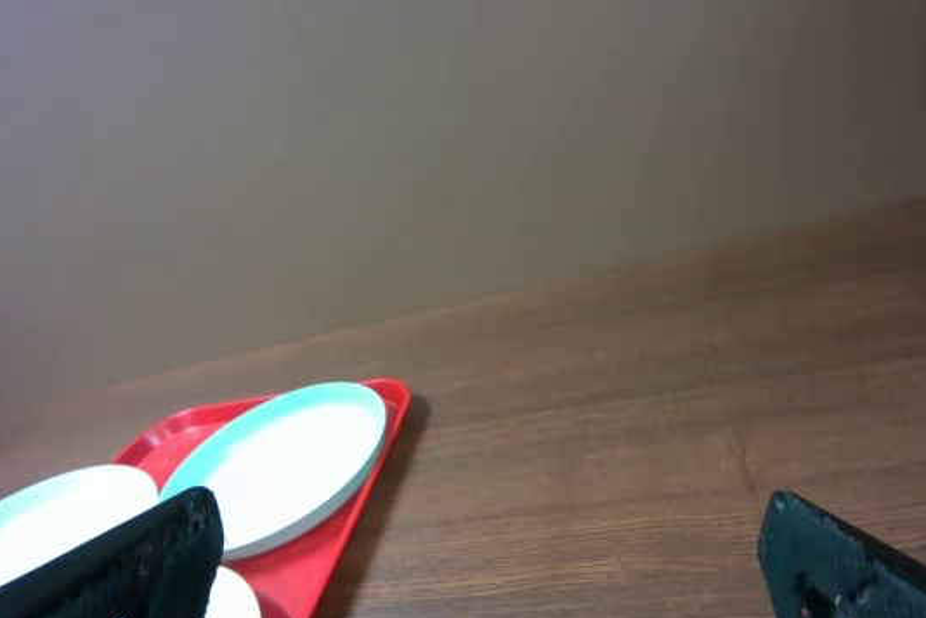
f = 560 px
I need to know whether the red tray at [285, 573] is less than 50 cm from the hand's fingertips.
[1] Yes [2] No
[1]
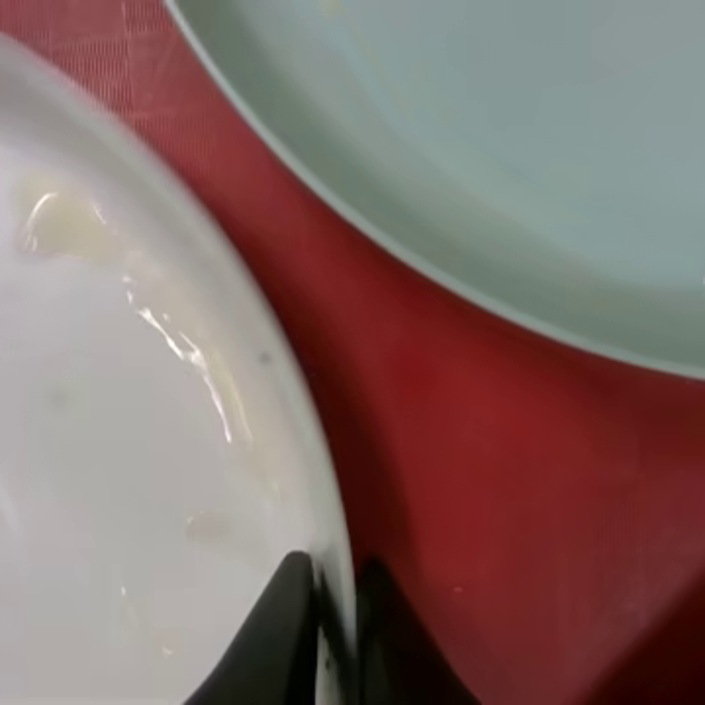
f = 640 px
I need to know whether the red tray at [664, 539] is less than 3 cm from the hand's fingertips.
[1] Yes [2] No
[2]
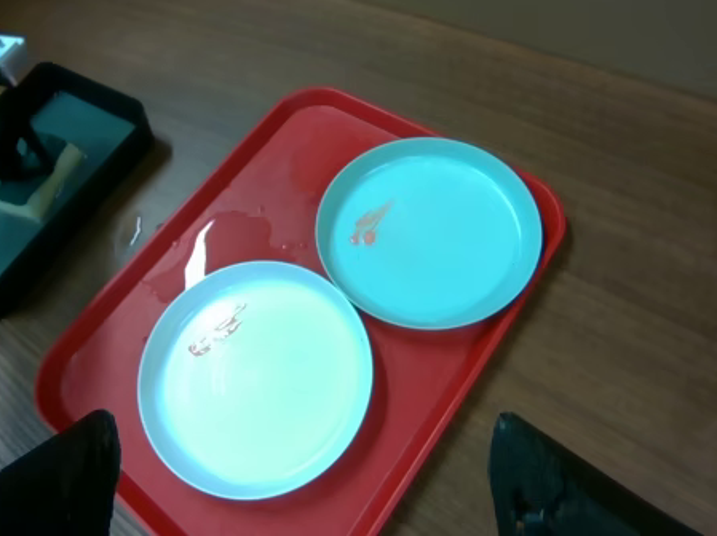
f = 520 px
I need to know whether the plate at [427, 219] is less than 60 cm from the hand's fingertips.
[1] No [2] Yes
[2]
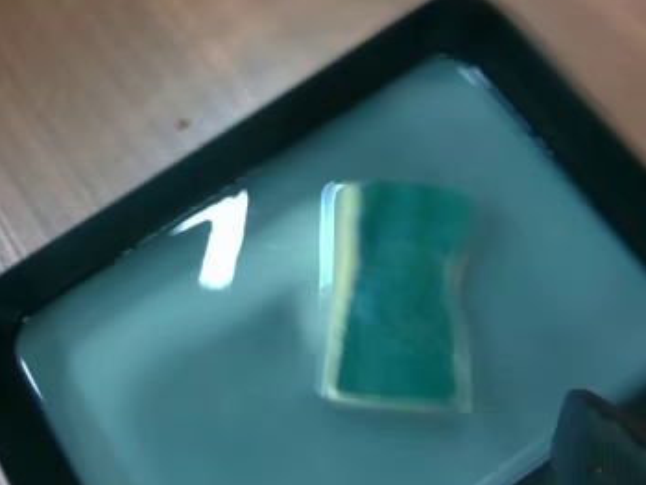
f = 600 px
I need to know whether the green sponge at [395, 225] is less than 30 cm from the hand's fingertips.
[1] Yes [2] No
[1]
